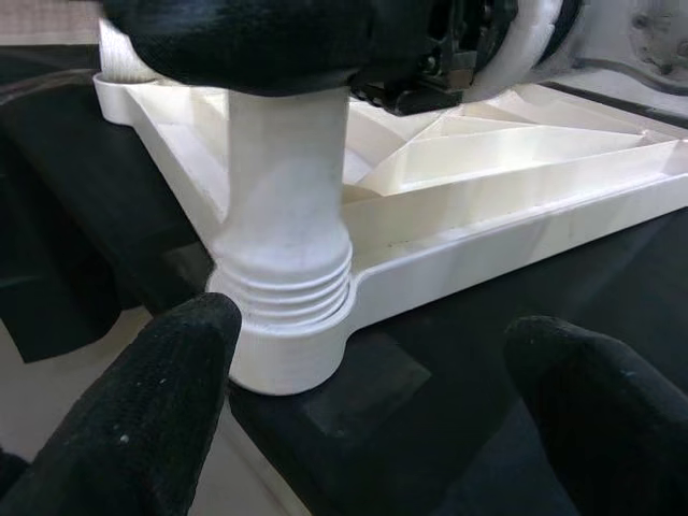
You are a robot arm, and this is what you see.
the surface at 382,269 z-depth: 0.207 meters.
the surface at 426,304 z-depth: 0.248 meters.
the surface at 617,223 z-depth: 0.342 meters.
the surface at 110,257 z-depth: 0.263 meters.
